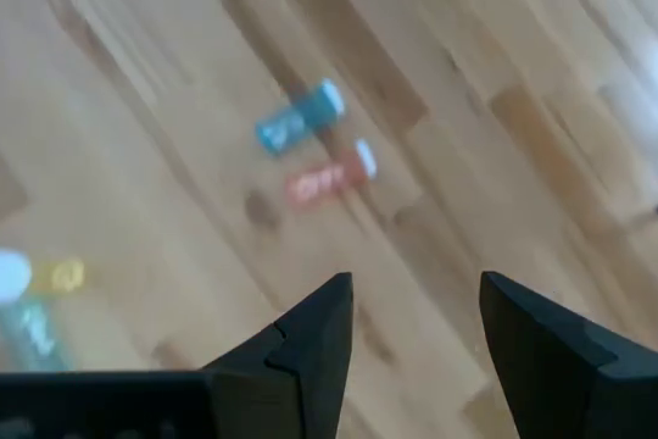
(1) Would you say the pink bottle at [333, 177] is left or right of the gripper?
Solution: left
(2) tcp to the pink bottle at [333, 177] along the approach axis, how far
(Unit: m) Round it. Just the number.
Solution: 0.19
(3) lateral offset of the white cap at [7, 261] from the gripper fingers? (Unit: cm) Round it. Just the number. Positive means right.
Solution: -21
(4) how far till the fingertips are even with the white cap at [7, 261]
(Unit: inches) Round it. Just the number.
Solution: 3
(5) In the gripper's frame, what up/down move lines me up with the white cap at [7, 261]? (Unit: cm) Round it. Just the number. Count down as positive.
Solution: 4
